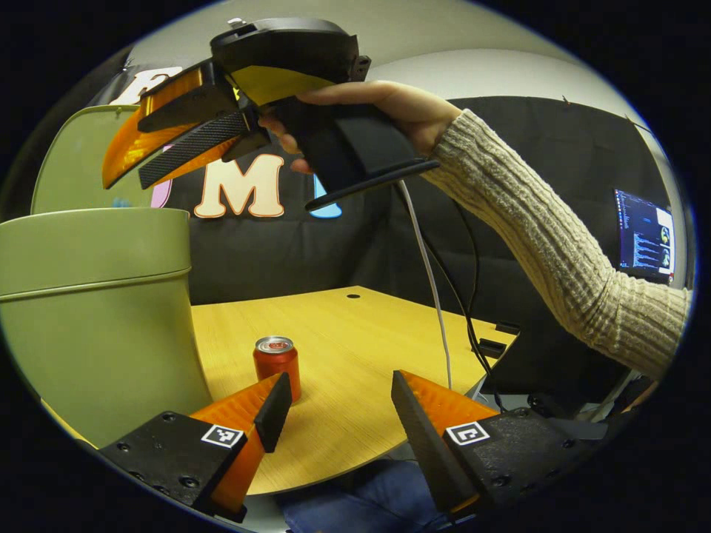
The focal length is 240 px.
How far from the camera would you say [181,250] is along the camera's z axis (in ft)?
0.41

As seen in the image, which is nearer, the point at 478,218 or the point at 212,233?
the point at 212,233

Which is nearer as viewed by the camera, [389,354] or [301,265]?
[389,354]

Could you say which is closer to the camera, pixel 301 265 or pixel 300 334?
pixel 300 334

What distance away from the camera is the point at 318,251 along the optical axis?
93.3 cm

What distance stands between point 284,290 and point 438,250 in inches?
28.30

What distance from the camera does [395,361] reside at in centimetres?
40.4

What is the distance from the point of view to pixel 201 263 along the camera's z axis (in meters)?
0.64

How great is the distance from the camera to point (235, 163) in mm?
673

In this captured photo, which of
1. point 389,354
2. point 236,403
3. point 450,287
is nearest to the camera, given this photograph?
point 236,403

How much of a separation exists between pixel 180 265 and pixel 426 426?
0.17 m

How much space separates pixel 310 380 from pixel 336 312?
0.36 m

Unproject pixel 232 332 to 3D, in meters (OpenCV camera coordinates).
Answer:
(-0.286, 0.174, 0.476)

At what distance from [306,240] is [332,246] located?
12.8 cm

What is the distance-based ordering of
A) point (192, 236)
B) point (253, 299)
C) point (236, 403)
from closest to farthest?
point (236, 403) < point (192, 236) < point (253, 299)

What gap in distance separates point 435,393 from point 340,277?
0.92 meters

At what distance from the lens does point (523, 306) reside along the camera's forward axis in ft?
2.67

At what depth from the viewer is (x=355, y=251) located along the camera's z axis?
3.453 ft

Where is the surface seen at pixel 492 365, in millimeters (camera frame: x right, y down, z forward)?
(264, 210, 354)

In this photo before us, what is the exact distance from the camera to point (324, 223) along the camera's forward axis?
0.94 metres

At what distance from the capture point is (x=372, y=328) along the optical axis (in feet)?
1.88

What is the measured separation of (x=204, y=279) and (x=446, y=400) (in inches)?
30.37

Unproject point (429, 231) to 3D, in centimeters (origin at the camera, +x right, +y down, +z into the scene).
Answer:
(35.4, -19.1, 107.6)
